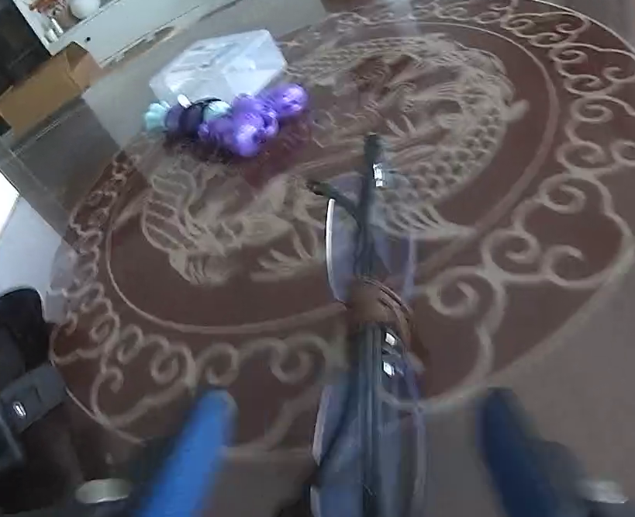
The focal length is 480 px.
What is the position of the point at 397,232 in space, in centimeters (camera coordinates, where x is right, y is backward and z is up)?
(3.0, -18.0, 1.0)

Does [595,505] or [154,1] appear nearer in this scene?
[595,505]

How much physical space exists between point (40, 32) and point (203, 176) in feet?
10.504

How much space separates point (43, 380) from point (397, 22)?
0.307 metres

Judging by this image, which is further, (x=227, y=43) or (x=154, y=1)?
(x=154, y=1)

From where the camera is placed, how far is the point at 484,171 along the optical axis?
7.18 inches

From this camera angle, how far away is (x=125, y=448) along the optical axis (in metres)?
0.166

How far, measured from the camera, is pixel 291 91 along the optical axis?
0.846 feet

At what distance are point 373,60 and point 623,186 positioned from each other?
0.178 metres

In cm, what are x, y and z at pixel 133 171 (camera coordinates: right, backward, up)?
(-12.9, -31.5, 6.1)

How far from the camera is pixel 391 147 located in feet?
0.704

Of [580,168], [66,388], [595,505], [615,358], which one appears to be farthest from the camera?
[66,388]

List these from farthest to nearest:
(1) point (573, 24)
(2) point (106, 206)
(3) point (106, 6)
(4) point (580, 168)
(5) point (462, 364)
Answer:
(3) point (106, 6), (2) point (106, 206), (1) point (573, 24), (4) point (580, 168), (5) point (462, 364)

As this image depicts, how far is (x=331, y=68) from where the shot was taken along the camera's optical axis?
291 millimetres

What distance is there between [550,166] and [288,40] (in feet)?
0.849

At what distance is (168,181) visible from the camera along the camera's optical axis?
0.281m

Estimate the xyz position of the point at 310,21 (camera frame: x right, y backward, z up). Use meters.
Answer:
(-0.008, -0.368, 0.199)

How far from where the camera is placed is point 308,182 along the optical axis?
0.222 m

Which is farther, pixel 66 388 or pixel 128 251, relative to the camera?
pixel 128 251

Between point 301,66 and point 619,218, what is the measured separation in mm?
237

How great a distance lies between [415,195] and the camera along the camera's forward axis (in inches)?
7.44

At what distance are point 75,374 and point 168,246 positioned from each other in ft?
0.263

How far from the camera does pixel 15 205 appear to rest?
1.323 ft
